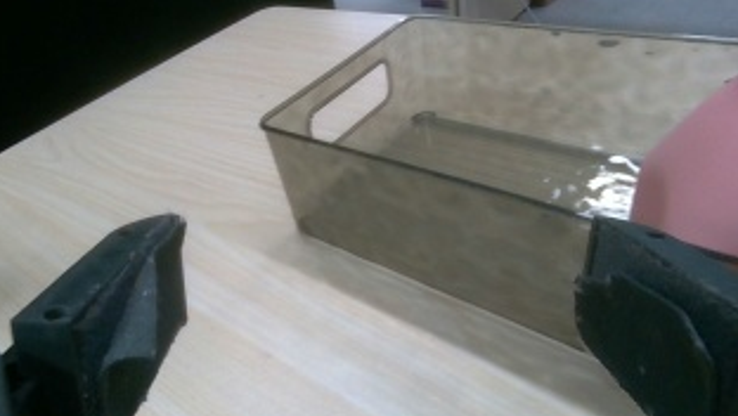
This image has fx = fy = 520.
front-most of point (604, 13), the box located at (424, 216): the box located at (424, 216)
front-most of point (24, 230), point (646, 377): point (646, 377)
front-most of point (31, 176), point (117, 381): point (117, 381)
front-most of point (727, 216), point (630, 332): point (630, 332)
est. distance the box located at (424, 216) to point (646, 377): 6.0 inches
